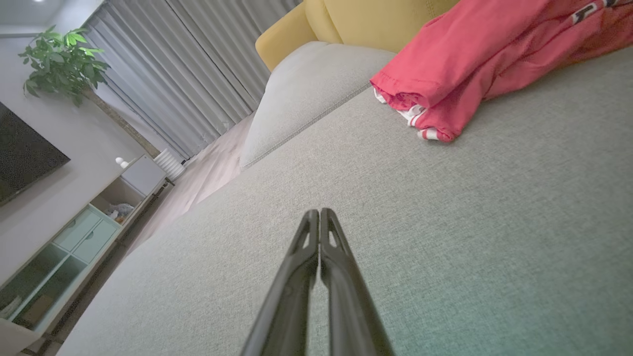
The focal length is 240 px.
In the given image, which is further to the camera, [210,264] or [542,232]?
[210,264]

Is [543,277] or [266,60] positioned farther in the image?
[266,60]

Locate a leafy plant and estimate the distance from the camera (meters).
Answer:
[65, 59], 2.281 meters

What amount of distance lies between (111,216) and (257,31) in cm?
275.7

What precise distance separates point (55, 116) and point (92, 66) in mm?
642

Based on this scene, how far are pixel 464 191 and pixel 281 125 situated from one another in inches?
22.51

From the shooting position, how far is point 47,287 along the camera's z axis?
1597mm

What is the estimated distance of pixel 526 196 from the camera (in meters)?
0.144

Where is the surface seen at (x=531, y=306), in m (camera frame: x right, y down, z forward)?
(0.104, 0.053, 0.114)

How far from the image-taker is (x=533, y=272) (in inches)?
4.78

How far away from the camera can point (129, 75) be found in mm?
3217

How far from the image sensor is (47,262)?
1.654 metres

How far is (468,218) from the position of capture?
15.6 centimetres

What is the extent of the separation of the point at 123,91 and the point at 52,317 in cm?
310.3

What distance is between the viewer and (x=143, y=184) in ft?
8.331

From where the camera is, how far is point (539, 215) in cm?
13.5

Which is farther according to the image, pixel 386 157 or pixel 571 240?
pixel 386 157

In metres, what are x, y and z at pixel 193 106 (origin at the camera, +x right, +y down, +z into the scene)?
(-1.804, -1.332, 3.515)

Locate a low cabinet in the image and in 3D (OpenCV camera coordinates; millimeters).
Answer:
(73, 232), at (-1837, 262, 1769)
